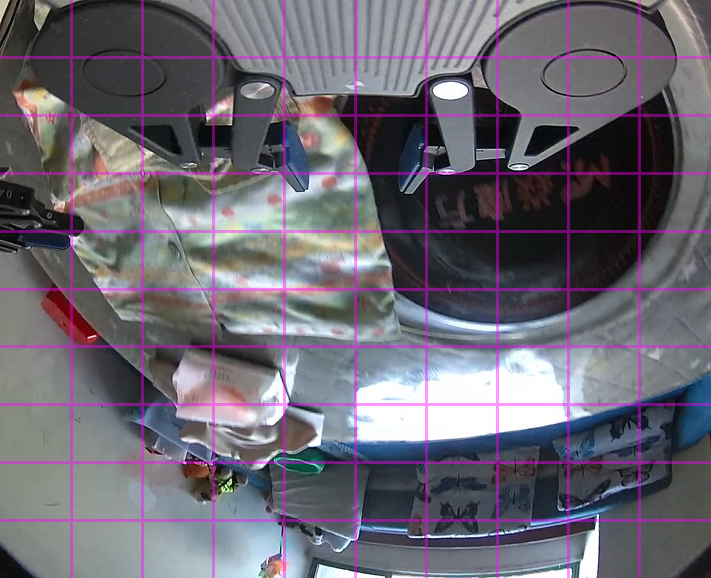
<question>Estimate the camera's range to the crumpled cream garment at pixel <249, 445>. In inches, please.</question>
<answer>17.6 inches.</answer>
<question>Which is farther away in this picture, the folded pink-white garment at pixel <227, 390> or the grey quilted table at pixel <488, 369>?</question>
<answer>The folded pink-white garment.</answer>
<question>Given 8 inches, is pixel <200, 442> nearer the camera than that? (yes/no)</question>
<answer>No.</answer>
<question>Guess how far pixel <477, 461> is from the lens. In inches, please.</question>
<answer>49.6 inches.</answer>
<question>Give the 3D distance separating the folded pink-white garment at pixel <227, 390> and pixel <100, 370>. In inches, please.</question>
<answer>56.7 inches.</answer>
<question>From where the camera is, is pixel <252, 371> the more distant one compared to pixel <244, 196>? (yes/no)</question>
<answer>Yes.</answer>
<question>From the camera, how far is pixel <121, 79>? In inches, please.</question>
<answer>1.8 inches.</answer>
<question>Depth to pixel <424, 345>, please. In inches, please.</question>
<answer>10.7 inches.</answer>
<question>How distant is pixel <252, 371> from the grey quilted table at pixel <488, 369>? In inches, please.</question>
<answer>9.5 inches.</answer>
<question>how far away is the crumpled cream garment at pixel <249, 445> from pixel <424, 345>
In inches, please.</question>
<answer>14.1 inches.</answer>
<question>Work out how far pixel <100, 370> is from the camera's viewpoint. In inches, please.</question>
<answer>47.0 inches.</answer>
